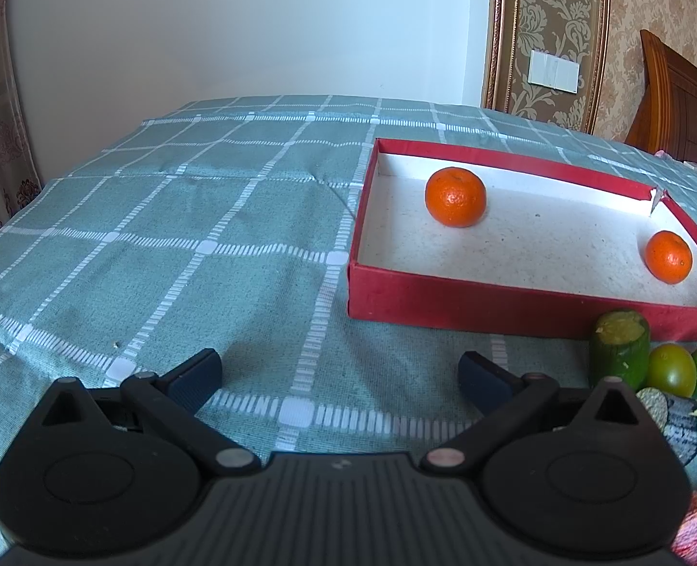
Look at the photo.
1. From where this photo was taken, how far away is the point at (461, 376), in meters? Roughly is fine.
0.14 meters
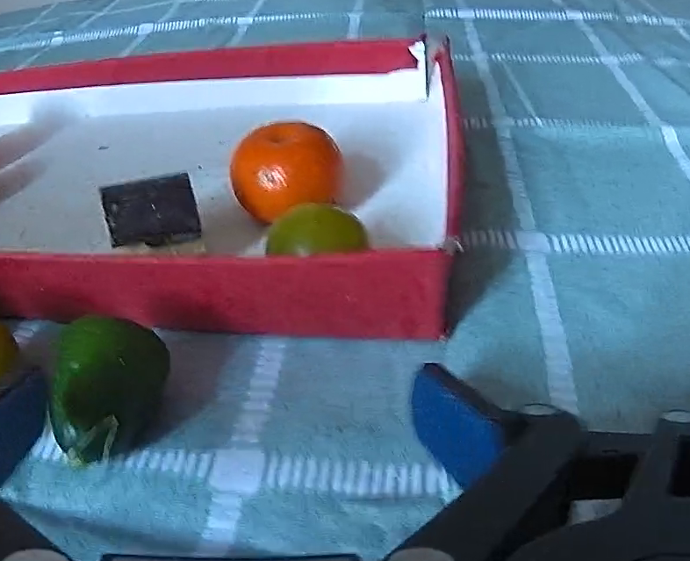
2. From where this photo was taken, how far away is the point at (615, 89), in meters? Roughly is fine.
0.36 meters
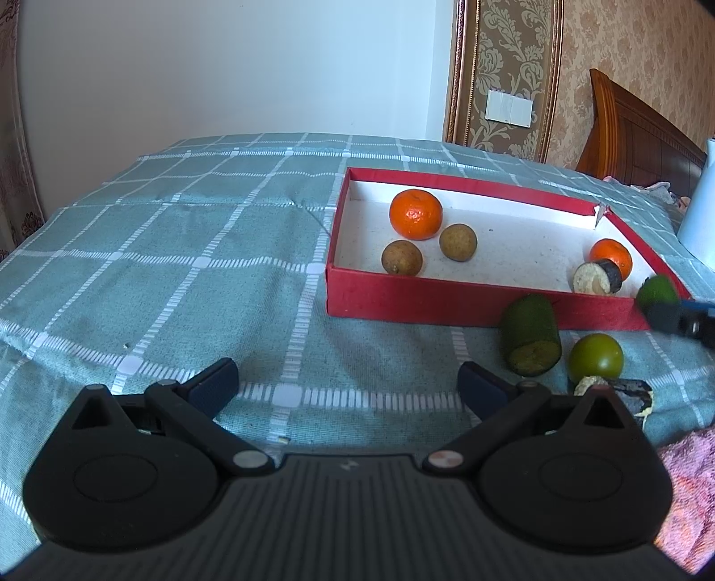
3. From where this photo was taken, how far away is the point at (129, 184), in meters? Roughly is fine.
0.38 meters
